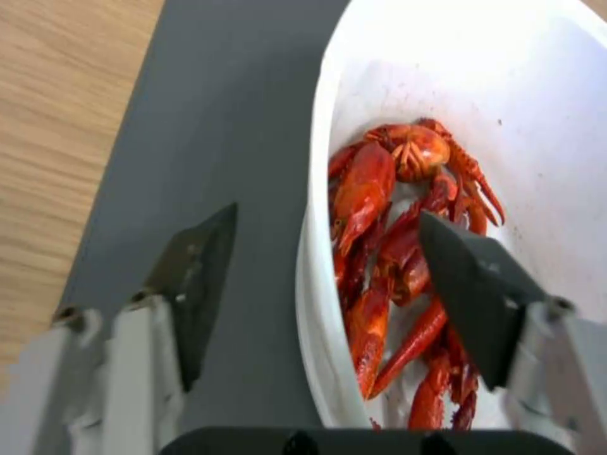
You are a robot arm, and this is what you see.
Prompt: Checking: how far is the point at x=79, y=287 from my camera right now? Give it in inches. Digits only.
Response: 6.1

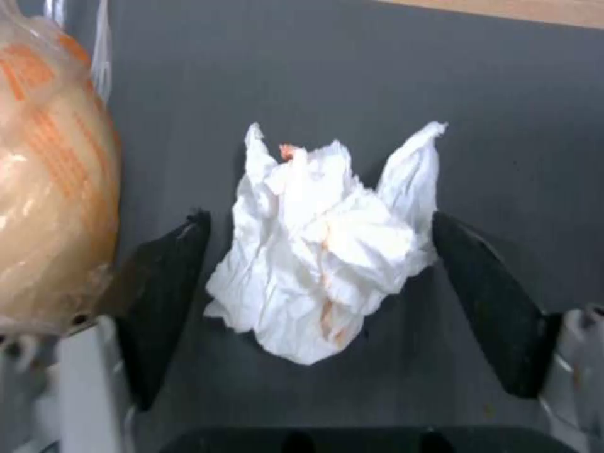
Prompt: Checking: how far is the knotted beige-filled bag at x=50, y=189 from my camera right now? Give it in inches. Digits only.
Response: 3.4

